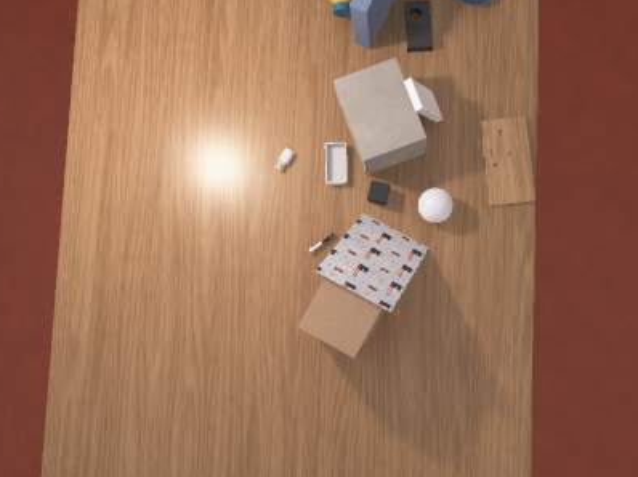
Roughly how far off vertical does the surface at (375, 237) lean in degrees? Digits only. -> 38
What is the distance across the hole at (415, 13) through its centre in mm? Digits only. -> 21
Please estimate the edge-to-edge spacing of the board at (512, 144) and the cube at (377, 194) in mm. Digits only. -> 163
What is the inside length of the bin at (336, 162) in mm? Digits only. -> 65
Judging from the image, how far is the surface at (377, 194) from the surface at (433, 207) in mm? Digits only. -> 97
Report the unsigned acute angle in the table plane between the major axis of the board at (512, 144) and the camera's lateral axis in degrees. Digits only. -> 85
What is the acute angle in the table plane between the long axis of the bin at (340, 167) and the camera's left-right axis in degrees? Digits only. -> 89
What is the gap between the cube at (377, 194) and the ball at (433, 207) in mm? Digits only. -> 52
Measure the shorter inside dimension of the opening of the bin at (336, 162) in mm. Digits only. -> 32
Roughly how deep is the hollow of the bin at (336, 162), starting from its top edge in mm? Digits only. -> 14
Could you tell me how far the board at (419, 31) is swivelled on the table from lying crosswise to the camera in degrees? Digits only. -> 87
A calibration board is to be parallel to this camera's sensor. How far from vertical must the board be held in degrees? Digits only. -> 79
